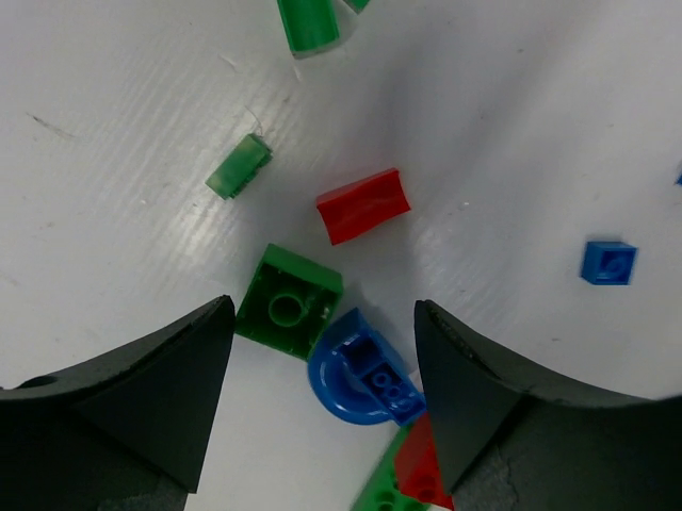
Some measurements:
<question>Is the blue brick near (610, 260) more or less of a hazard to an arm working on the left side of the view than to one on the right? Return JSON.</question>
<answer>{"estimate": "less"}</answer>
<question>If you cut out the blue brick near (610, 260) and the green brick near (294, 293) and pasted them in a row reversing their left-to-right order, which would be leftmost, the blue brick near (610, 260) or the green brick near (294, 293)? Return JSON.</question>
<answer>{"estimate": "the blue brick"}</answer>
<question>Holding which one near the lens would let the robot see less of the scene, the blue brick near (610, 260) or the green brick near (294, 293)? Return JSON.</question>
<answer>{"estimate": "the green brick"}</answer>
